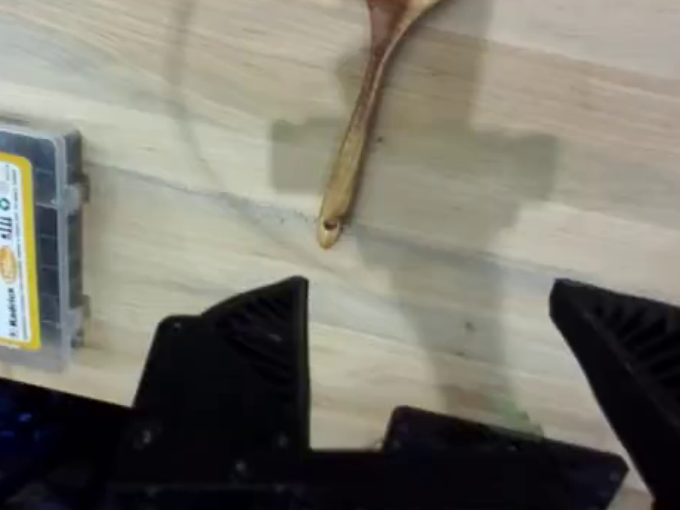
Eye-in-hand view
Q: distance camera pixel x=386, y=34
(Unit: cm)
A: ~34.2 centimetres
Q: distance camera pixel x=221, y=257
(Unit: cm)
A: ~42.1 centimetres
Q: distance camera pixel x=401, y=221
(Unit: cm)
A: ~39.9 centimetres
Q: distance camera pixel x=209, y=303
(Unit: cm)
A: ~43.7 centimetres
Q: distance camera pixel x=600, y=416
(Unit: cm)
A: ~44.8 centimetres
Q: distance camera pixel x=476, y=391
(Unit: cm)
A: ~44.7 centimetres
